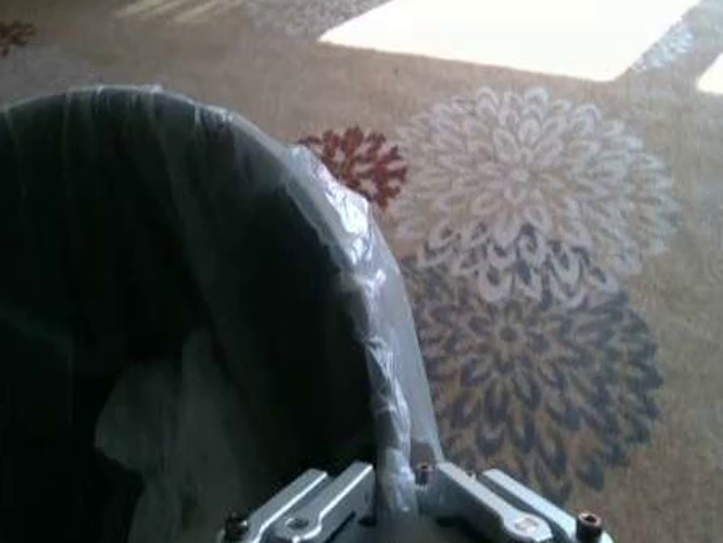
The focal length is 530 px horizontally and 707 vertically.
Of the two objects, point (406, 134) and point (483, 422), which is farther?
point (406, 134)

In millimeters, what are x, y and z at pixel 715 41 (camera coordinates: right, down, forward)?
(700, -341, 1022)

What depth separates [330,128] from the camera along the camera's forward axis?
92.2 cm

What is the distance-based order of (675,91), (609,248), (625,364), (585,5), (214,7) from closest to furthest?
1. (625,364)
2. (609,248)
3. (675,91)
4. (585,5)
5. (214,7)

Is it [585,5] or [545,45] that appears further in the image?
[585,5]

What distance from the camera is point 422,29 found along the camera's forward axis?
1.149 meters

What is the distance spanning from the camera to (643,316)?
0.613 meters

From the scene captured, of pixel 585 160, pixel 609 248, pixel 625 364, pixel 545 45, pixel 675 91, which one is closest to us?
pixel 625 364

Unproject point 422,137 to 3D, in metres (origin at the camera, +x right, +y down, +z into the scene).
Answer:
(0.103, -0.168, 0.881)

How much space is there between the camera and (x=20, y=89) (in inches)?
44.05

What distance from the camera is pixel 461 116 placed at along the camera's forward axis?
3.006 feet

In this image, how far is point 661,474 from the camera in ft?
1.620

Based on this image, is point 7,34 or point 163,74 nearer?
point 163,74

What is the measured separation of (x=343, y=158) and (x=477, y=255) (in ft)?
0.900

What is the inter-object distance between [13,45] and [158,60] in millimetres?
421

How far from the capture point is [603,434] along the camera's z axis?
0.524 m

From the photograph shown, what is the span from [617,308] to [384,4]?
85.0 centimetres

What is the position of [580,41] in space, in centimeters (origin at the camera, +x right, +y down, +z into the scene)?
(44.8, -35.3, 106.5)

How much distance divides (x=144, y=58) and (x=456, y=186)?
0.772m

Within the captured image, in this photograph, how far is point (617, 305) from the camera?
62.5cm

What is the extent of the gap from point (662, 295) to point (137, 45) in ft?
3.743

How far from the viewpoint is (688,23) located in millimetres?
1077

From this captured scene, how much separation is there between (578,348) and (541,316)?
0.172ft
